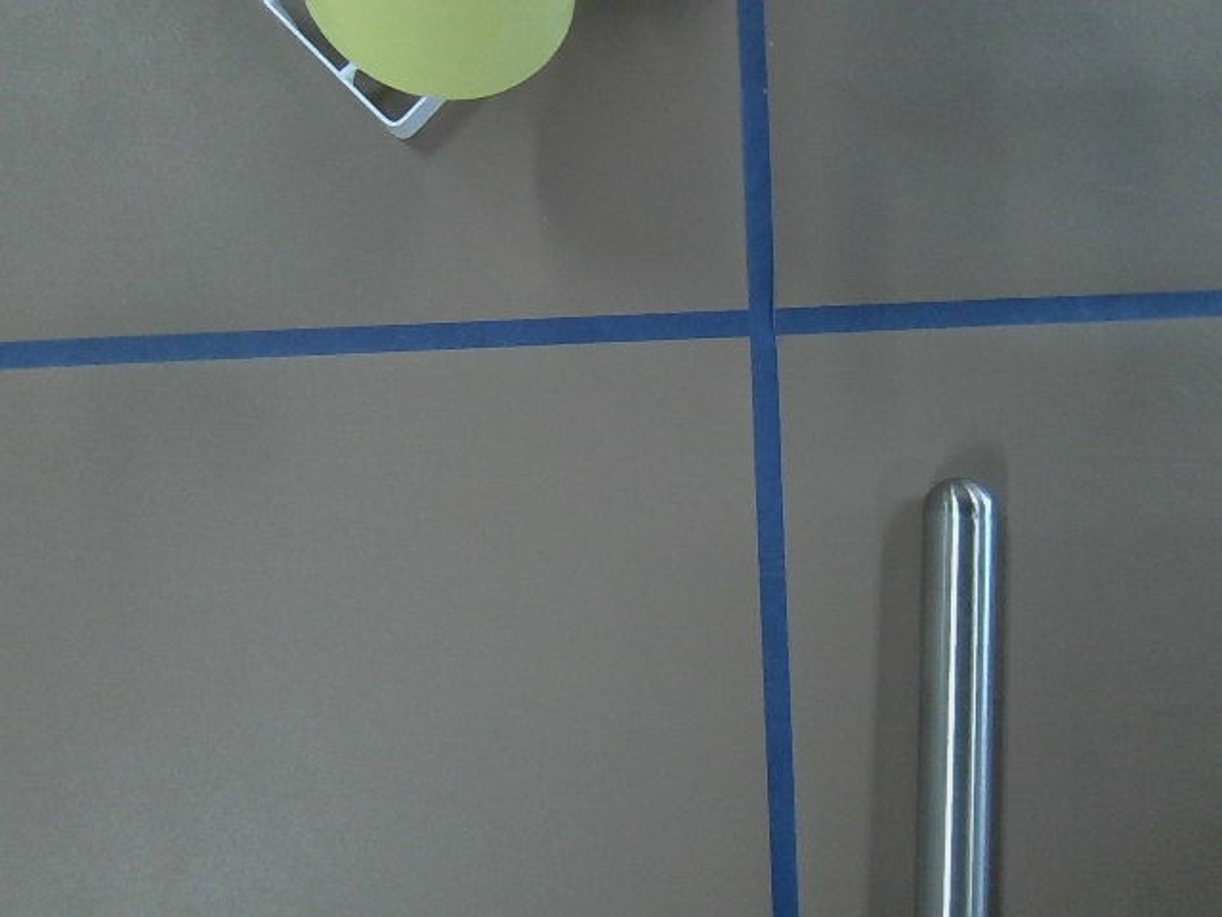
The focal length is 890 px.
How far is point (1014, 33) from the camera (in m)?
0.323
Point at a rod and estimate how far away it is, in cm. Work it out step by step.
Location: (955, 707)
Edge pixels: (923, 697), (1002, 699)
Span in pixels = √((1002 - 923)² + (699 - 697)²) = 79 px
True span ≈ 3.0 cm
Distance = focal length · true span / span in pixels = 890 · 3.0 / 79 = 33.8 cm
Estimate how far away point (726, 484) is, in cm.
32.8
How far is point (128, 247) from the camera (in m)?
0.324
